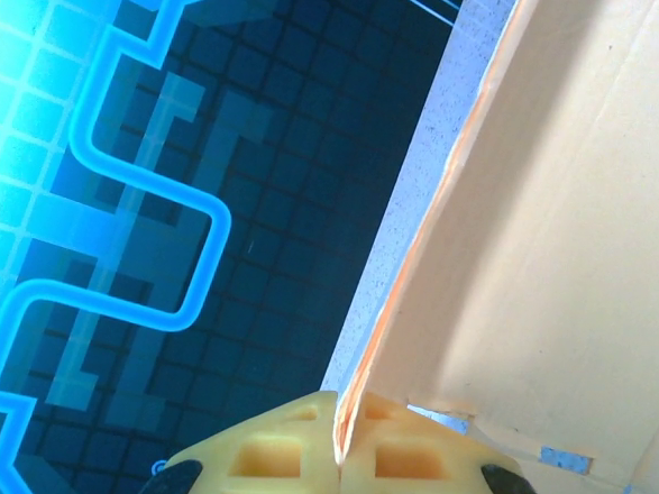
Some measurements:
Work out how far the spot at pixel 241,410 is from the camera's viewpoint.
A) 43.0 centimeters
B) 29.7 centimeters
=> A) 43.0 centimeters
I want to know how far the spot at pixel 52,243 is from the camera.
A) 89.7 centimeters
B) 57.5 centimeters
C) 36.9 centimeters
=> C) 36.9 centimeters
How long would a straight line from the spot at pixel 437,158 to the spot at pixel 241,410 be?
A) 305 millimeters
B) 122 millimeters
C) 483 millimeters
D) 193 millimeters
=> A) 305 millimeters
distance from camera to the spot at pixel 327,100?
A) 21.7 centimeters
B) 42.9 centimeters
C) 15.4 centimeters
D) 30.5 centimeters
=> B) 42.9 centimeters
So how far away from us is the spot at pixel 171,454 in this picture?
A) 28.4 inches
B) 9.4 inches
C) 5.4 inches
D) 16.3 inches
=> D) 16.3 inches
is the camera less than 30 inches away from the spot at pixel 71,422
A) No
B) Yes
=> B) Yes
